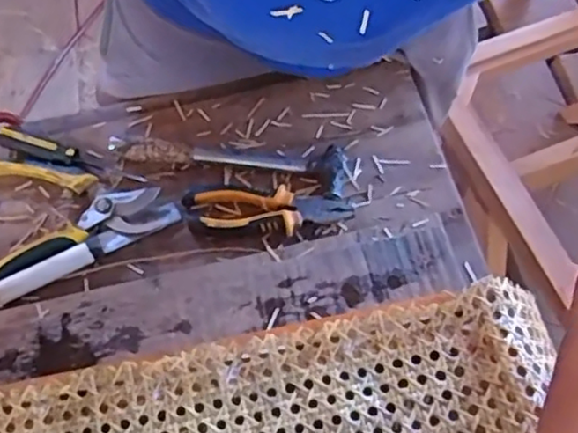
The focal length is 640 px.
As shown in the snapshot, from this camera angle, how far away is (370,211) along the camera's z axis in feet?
2.063

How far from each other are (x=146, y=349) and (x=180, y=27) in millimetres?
320

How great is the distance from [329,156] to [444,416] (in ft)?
0.952

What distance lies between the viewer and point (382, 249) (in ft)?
1.749

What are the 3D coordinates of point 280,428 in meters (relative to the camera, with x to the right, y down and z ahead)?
(-0.006, 0.146, 0.443)

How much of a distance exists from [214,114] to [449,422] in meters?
0.392

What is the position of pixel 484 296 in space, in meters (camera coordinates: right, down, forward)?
(0.141, 0.058, 0.474)

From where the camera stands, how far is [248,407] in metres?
0.450

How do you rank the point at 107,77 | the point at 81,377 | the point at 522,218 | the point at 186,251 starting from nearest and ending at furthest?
the point at 81,377 < the point at 186,251 < the point at 107,77 < the point at 522,218

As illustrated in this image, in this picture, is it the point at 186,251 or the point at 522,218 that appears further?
the point at 522,218

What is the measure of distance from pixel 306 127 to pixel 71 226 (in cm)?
25.8

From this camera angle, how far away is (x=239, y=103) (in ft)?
2.249

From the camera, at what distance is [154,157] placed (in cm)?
64.3

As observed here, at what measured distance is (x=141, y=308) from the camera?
0.508 meters

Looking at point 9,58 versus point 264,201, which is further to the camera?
point 9,58

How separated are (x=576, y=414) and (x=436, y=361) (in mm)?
199

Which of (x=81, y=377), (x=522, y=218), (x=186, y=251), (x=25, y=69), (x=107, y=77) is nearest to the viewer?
(x=81, y=377)

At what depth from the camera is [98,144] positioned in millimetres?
672

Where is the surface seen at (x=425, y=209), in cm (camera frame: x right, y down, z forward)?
(13.1, -0.7, 62.8)

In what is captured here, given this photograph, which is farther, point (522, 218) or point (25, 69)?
point (25, 69)

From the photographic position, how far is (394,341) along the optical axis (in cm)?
47.1

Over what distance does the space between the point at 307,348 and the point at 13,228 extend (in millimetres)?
340

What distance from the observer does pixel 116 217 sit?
618 millimetres
